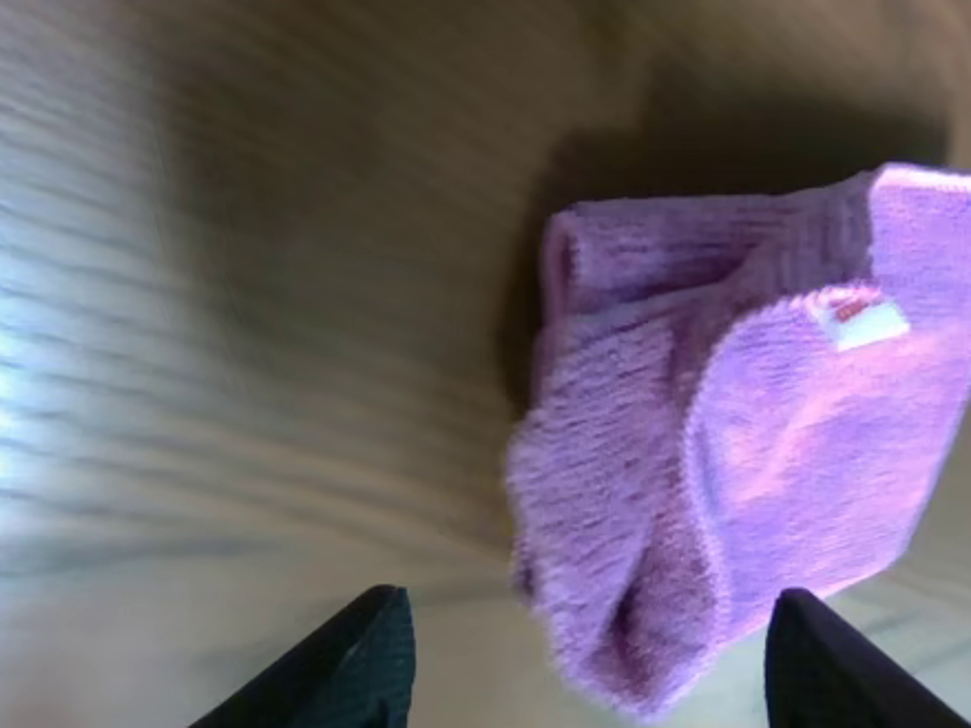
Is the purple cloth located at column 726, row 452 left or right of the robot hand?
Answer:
right
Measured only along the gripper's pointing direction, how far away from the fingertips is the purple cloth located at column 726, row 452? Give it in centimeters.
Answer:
6.7 centimeters
